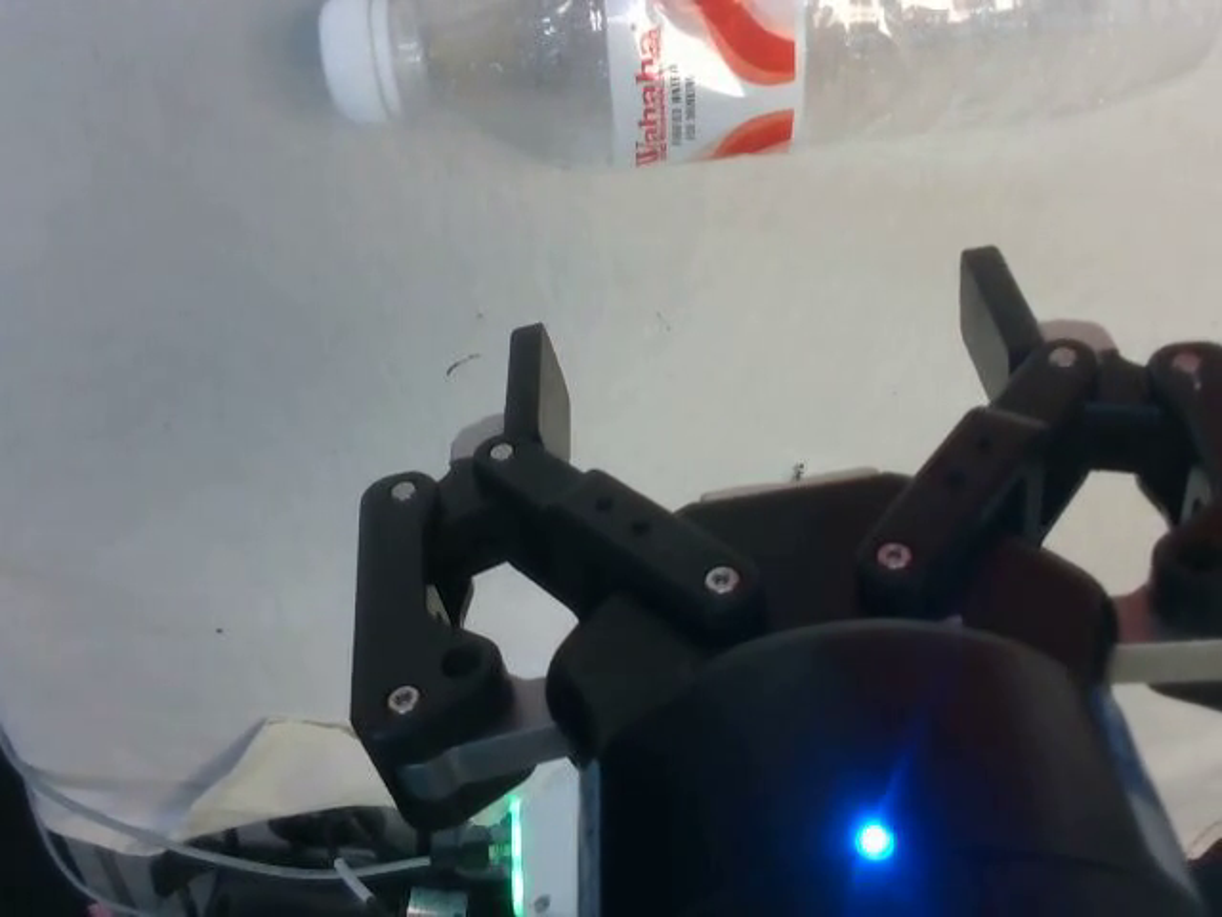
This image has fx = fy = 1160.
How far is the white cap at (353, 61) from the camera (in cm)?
29.8
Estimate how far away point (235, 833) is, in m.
0.712
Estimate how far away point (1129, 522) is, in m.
0.548
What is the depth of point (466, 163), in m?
0.374
